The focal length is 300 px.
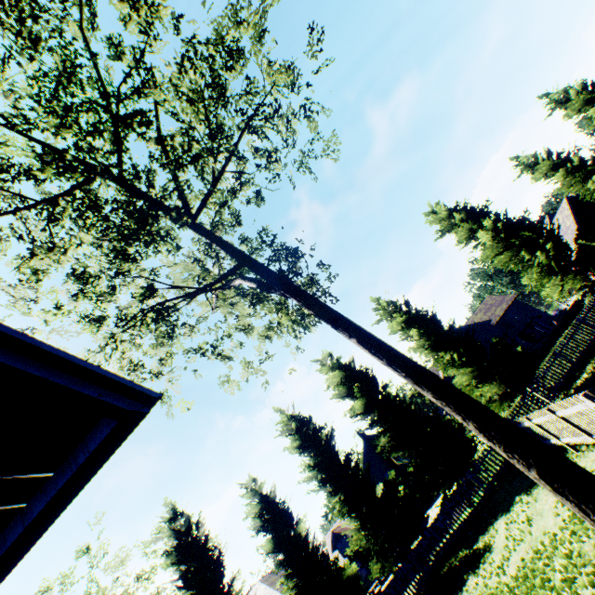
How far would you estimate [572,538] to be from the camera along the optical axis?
20.0ft

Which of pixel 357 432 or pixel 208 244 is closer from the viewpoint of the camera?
pixel 208 244

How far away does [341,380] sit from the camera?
20625mm

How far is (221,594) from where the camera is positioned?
17641 millimetres

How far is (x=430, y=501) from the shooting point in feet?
125

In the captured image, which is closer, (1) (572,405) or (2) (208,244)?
(1) (572,405)

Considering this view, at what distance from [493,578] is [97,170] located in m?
17.3

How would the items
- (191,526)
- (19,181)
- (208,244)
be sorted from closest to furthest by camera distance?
(19,181), (208,244), (191,526)

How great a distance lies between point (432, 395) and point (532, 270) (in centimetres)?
1881

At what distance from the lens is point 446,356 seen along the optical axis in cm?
2009

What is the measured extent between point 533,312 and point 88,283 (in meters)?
59.7

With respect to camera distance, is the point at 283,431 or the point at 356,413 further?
the point at 283,431

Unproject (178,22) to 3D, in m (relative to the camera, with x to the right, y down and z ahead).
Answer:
(-3.42, -7.92, 8.58)

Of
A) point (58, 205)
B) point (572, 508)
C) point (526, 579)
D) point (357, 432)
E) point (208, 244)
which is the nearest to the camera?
point (572, 508)

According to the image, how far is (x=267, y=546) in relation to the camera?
1755cm

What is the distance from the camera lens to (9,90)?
10875 millimetres

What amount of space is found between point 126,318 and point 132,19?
36.2 feet

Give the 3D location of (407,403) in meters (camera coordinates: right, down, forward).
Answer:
(6.98, 6.75, 18.86)

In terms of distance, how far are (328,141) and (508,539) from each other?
1580 centimetres

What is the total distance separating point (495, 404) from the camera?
60.3 ft

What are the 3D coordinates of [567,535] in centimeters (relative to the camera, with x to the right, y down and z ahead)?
(586, 516, 646)

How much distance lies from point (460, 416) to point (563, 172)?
1045 inches

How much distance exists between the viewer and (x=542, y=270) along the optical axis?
20.3 m
